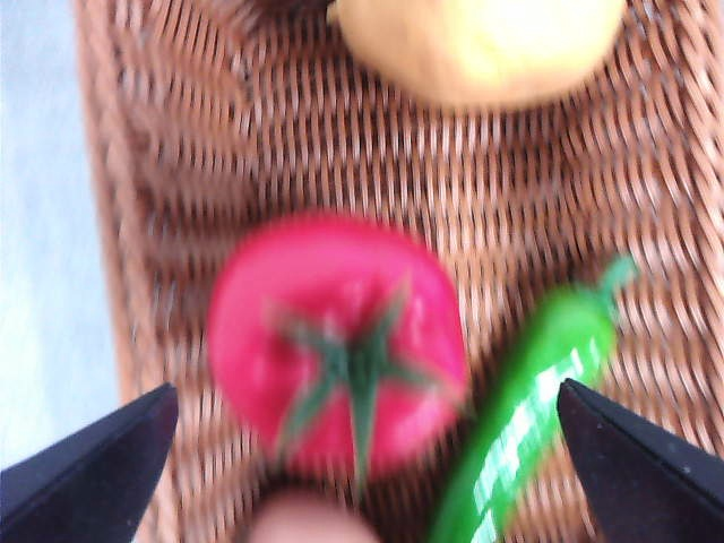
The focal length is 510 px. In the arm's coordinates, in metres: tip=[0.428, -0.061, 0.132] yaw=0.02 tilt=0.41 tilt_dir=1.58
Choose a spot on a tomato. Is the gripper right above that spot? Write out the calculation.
Tomato: at (339, 345)
Where the gripper would land: (373, 381)
Offset right in the picture ≈ -0.010 m
Offset up in the picture ≈ 0.010 m
Picture right, in the arm's axes = (cos(yaw), sin(yaw)) = (cos(0.02), sin(0.02)) = (1.000, 0.020)
Picture up, in the arm's axes = (-sin(yaw), cos(yaw)) = (-0.020, 1.000)
Move = offset right · picture right + offset up · picture up = -0.010 · (1.000, 0.020) + 0.010 · (-0.020, 1.000) = (-0.010, 0.010) m
Target = tip + move = (0.428, -0.061) + (-0.010, 0.010) = (0.418, -0.051) m
Length of the move = √((-0.010)² + 0.010²) = 0.014 m
Lined up (within 0.02 m)? 0.014 < 0.02, so yes
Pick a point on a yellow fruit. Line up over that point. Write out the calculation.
Yellow fruit: at (481, 45)
Where the gripper would land: (373, 381)
Offset right in the picture ≈ 0.034 m
Offset up in the picture ≈ 0.099 m
Picture right, in the arm's axes = (cos(yaw), sin(yaw)) = (cos(0.02), sin(0.02)) = (1.000, 0.020)
Picture up, in the arm's axes = (-sin(yaw), cos(yaw)) = (-0.020, 1.000)
Move = offset right · picture right + offset up · picture up = 0.034 · (1.000, 0.020) + 0.099 · (-0.020, 1.000) = (0.032, 0.100) m
Target = tip + move = (0.428, -0.061) + (0.032, 0.100) = (0.460, 0.039) m
Length of the move = √(0.032² + 0.100²) = 0.105 m
Lined up before moving (within 0.02 m)? 0.105 ≥ 0.02, so no
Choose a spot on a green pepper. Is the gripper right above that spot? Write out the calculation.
Green pepper: at (532, 413)
Where the gripper would land: (373, 381)
Offset right in the picture ≈ 0.058 m
Offset up in the picture ≈ -0.018 m
Picture right, in the arm's axes = (cos(yaw), sin(yaw)) = (cos(0.02), sin(0.02)) = (1.000, 0.020)
Picture up, in the arm's axes = (-sin(yaw), cos(yaw)) = (-0.020, 1.000)
Move = offset right · picture right + offset up · picture up = 0.058 · (1.000, 0.020) + (-0.018) · (-0.020, 1.000) = (0.058, -0.017) m
Target = tip + move = (0.428, -0.061) + (0.058, -0.017) = (0.486, -0.078) m
Length of the move = √(0.058² + (-0.017)²) = 0.060 m
Lined up (within 0.02 m)? 0.060 ≥ 0.02, so no
